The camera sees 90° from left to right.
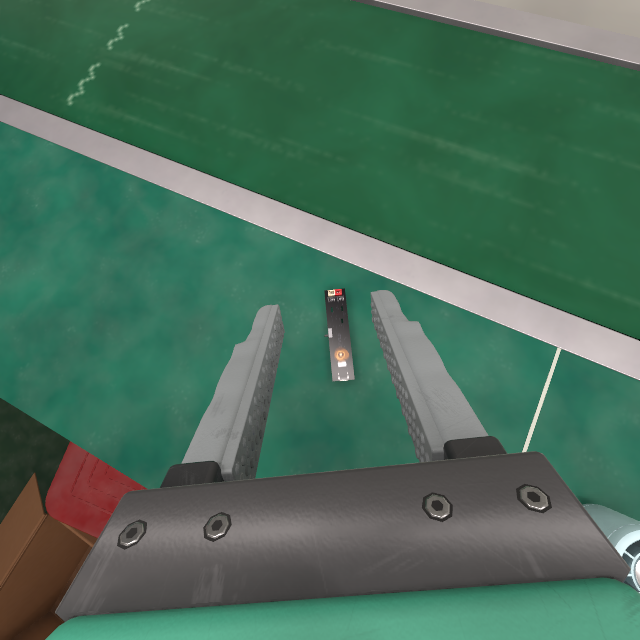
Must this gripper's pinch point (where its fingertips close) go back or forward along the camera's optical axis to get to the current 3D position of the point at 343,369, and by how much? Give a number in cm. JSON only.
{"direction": "forward", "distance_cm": 12.9}

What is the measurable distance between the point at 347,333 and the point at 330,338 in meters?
0.02

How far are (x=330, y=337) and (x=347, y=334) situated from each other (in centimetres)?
1.7

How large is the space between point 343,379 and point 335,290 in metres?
0.09

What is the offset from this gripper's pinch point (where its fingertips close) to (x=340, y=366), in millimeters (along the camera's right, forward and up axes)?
(16, 130, -48)

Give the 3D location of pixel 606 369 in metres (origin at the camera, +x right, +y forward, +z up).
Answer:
(0.253, 0.280, -0.044)

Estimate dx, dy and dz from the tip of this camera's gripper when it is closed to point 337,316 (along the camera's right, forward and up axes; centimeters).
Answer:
(1.4, 14.1, -0.1)

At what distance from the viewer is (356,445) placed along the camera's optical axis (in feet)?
0.94

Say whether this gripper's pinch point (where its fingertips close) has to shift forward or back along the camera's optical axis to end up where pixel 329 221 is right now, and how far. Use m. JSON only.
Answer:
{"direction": "forward", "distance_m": 0.169}

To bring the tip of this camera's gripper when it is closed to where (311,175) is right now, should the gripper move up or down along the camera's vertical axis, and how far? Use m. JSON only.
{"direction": "up", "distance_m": 0.158}

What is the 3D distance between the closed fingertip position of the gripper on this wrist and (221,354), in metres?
0.18

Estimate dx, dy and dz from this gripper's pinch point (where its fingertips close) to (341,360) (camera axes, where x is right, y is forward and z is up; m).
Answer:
(0.017, 0.131, -0.042)

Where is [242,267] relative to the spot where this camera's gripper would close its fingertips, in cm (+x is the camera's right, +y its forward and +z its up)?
(-8.5, 16.6, 5.1)

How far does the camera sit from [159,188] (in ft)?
1.20

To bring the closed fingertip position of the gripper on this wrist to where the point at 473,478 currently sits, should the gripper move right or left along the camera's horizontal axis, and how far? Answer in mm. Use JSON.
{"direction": "right", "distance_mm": 23}

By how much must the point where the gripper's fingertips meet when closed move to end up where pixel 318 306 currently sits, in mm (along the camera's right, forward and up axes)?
(-5, 149, 9)

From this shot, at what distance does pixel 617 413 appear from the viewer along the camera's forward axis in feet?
0.89

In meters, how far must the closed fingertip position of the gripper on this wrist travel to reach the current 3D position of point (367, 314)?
0.15

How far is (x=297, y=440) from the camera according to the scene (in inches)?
11.45

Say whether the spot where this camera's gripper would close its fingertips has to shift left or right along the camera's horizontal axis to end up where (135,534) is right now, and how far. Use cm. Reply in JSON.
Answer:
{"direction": "left", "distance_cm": 3.5}
